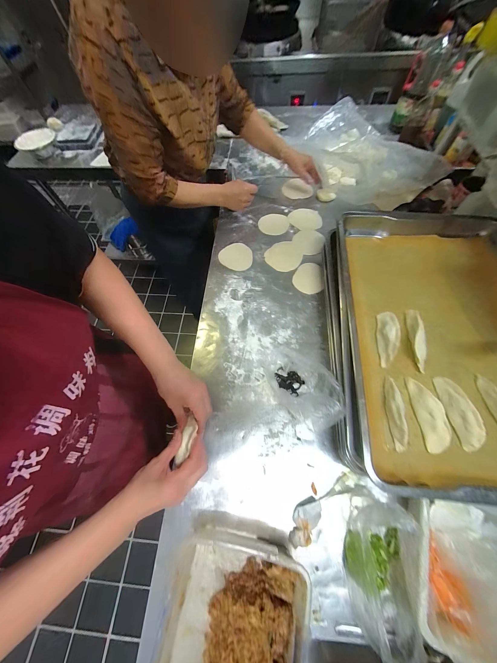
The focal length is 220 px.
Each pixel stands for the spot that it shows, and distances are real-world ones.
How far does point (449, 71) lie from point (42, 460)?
1.58 m

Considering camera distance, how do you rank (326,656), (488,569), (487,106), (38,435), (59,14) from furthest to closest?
1. (59,14)
2. (487,106)
3. (326,656)
4. (488,569)
5. (38,435)

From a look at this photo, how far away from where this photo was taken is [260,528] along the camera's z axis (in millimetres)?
426

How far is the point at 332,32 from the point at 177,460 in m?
2.50

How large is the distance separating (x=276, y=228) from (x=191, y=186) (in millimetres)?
286

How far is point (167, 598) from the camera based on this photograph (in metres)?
0.32

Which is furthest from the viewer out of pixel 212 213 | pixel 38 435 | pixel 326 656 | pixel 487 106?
pixel 212 213

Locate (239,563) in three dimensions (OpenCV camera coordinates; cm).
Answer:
(-1.5, 41.0, 39.7)

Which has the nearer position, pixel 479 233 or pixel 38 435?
pixel 38 435

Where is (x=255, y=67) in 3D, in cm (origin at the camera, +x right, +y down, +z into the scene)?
(4.3, -166.0, 141.1)

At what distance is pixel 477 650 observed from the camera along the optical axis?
0.971ft

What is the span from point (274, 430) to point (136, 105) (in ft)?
2.43

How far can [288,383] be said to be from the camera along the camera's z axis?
52.9cm

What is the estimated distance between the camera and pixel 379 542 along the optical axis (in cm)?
39.9

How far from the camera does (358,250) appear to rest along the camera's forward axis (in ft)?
1.86

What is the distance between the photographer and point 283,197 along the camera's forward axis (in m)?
0.81

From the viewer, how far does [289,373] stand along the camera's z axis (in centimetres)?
53.4

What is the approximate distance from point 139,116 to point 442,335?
789 mm

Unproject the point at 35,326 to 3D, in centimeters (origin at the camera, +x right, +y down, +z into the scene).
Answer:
(-19.2, -0.4, 20.2)

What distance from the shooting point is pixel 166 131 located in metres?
0.51

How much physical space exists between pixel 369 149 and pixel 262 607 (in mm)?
1200

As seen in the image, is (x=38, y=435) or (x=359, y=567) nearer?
(x=38, y=435)
